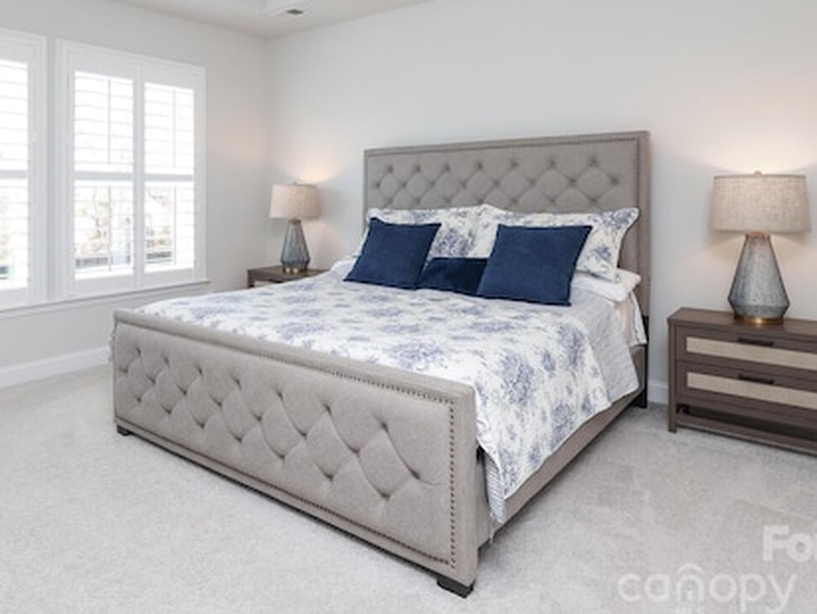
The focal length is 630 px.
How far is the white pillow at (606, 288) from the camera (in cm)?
331.4
